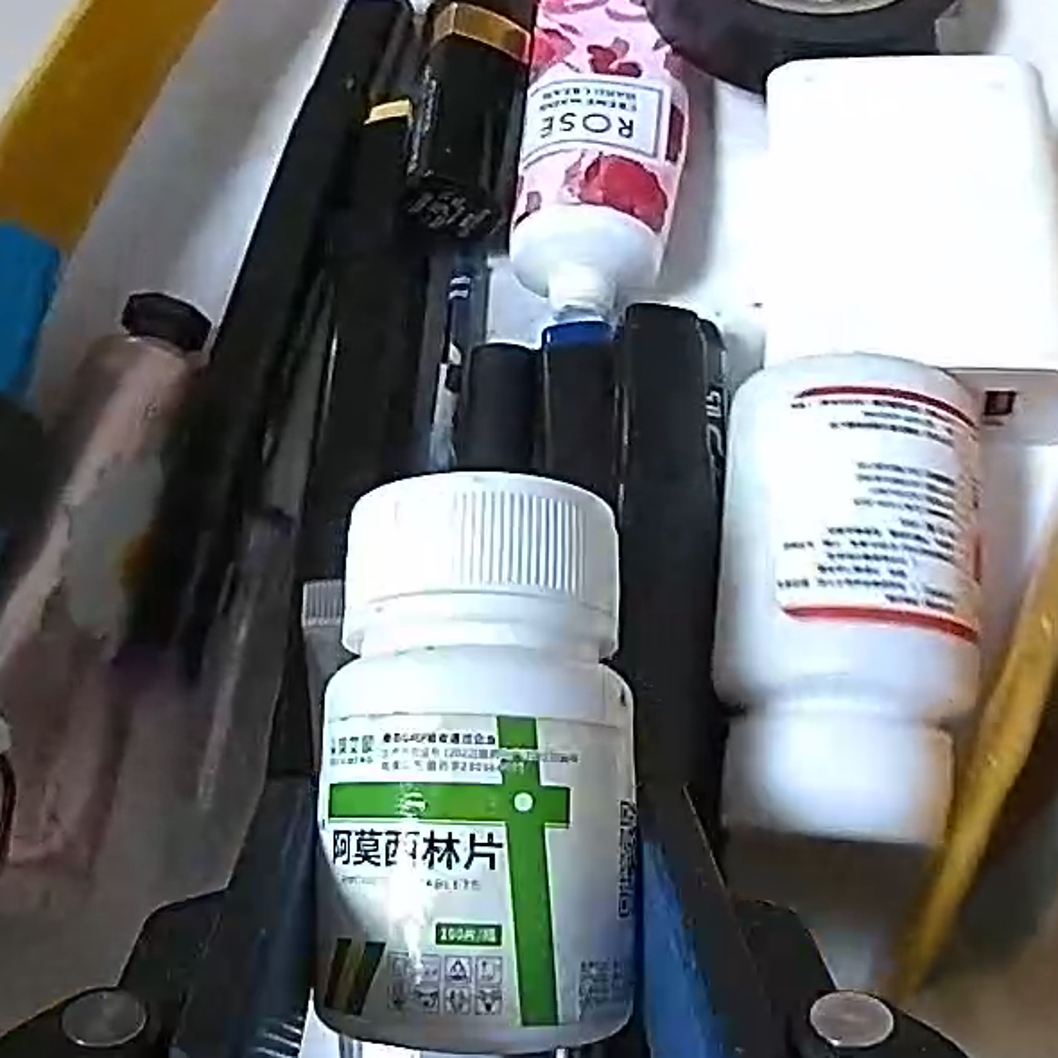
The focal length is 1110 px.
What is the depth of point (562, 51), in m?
0.187
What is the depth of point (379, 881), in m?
0.104
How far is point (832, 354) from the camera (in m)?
0.138
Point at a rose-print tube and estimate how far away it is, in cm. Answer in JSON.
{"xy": [605, 128], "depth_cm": 17.6}
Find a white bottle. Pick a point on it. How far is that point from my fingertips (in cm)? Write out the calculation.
Where the fingertips would meet: at (477, 859), depth: about 12.9 cm
White bottle: at (476, 719), depth: about 10.6 cm
Ahead = object depth - fingertip depth = 10.6 - 12.9 = -2.3 cm
Right of the fingertips: about 0.0 cm
Down from the fingertips: about -2.1 cm
Distance = sqrt(ahead^2 + right^2 + down^2) = sqrt((-2.3)^2 + 0.0^2 + (-2.1)^2) = 3.1 cm
